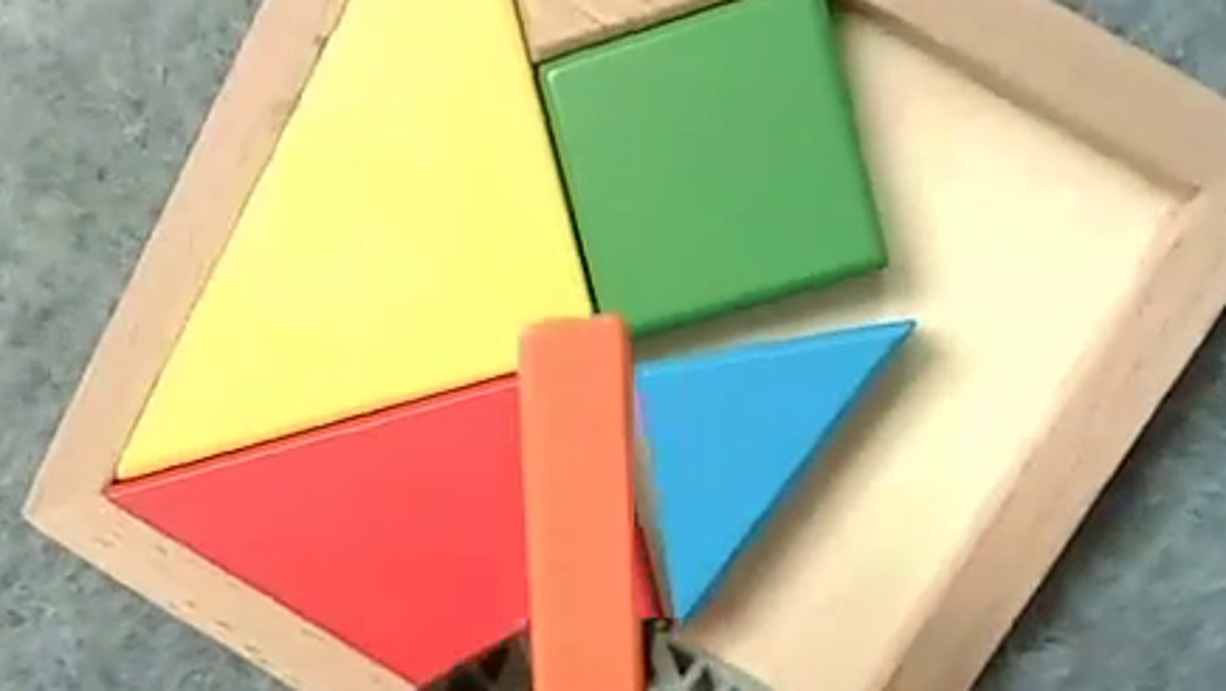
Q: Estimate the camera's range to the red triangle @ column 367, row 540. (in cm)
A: 16.6 cm
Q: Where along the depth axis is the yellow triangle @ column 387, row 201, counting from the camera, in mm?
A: 160 mm
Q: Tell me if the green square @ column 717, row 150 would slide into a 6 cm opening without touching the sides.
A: yes
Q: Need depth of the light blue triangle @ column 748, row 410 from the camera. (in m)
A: 0.156 m
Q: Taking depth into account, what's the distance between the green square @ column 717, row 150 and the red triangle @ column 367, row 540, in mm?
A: 66 mm
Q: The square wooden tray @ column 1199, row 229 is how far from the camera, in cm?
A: 14.7 cm
